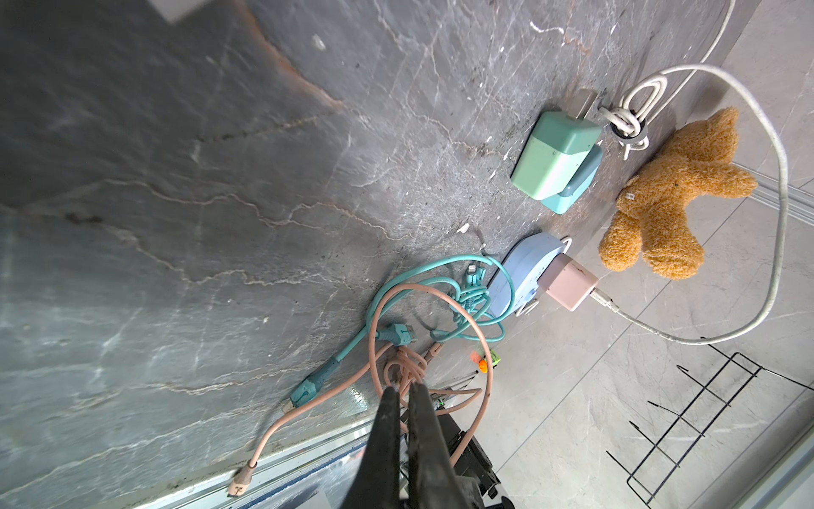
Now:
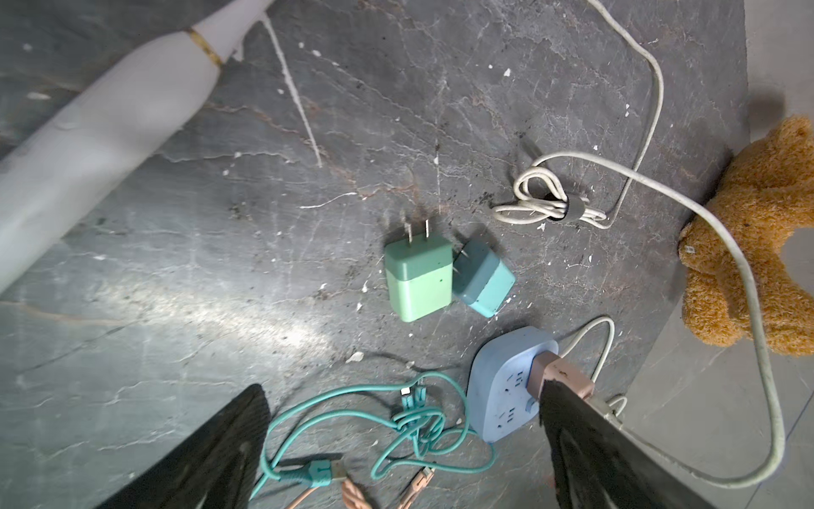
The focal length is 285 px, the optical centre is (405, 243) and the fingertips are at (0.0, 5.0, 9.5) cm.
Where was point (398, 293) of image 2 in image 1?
[550, 166]
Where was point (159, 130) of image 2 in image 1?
out of view
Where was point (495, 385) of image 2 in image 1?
[531, 274]
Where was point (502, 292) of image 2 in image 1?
[581, 192]
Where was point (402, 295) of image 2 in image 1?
[550, 169]
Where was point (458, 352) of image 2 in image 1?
[506, 243]
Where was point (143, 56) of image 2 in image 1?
out of view
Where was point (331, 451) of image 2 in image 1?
[406, 317]
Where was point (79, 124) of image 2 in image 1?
out of view
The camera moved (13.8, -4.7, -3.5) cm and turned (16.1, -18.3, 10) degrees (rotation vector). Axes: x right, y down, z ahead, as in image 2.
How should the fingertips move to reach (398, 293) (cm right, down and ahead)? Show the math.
Same point in image 1: (550, 166)
Lens distortion: small
Without the rotation = (550, 166) rotated by (-16.1, 18.3, -10) degrees = (666, 203)
Parallax in x = 666 − 398 = 268 px
Pixels from centre = 666 − 405 = 261 px
Depth = (focal length × move right − pixels from centre × move ahead) / parallax = (285 × 13.8 − 261 × (-3.5)) / 268 = (3933 − (-913.5)) / 268 = 4846.5 / 268 = 18.1 cm
Right of the camera ≈ -0.4 cm
Down from the camera ≈ 2.9 cm
From the fingertips = (right, down, depth) − fingertips = (-0.4, 2.9, 18.1) − (0.0, 5.0, 9.5) = (-0.4, -2.1, 8.6) cm
Would closing now pinch that exact spot? no
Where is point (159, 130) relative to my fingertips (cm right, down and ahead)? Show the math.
Same point in image 1: out of view, so can't triangulate
Estimated depth ≈ 10.7 cm
Right of the camera ≈ -9.3 cm
Down from the camera ≈ -4.0 cm
From the fingertips = (right, down, depth) − fingertips = (-9.3, -4.0, 10.7) − (0.0, 5.0, 9.5) = (-9.3, -9.0, 1.2) cm
Would closing now pinch that exact spot? no
